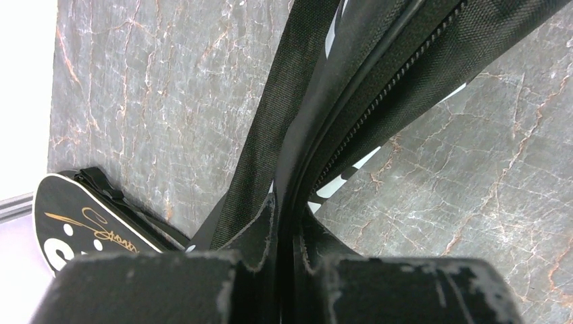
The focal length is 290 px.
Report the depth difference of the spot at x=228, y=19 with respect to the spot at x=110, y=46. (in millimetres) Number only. -89
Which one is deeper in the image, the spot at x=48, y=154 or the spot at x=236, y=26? spot at x=48, y=154
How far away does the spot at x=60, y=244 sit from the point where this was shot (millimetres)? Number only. 495
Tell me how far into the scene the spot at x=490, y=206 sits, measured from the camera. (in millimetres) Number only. 185
